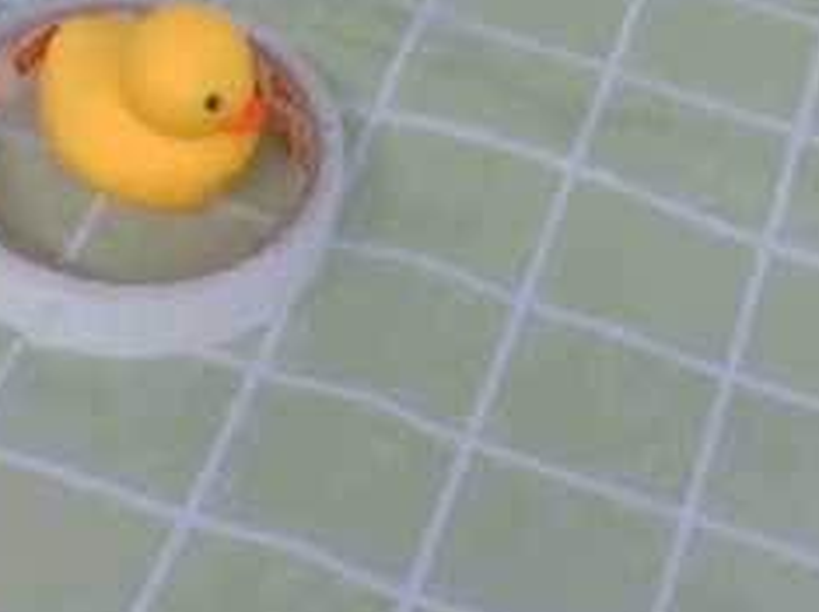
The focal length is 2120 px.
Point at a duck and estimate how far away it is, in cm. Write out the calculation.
Position in the image: (148, 99)
Endpoints: (40, 106), (264, 106)
Size in pixels = 264 − 40 = 224 px
True size ≈ 4.9 cm
Distance = focal length × true size / size in pixels = 2120 × 4.9 / 224 = 46.4 cm
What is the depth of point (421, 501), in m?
0.43
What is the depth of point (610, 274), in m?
0.47
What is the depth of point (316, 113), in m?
0.47
